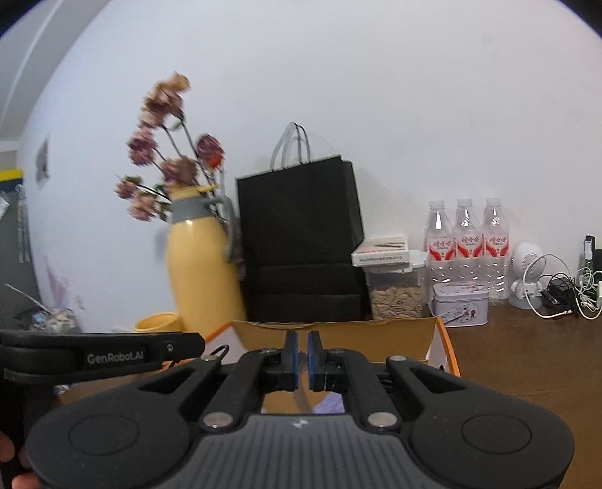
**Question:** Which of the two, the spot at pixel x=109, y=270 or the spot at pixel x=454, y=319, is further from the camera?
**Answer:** The spot at pixel x=109, y=270.

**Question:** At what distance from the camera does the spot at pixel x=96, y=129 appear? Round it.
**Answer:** Approximately 36 inches.

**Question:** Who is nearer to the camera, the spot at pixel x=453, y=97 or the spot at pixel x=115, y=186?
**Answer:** The spot at pixel x=453, y=97.

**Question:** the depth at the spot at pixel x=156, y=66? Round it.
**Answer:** Approximately 28 inches.

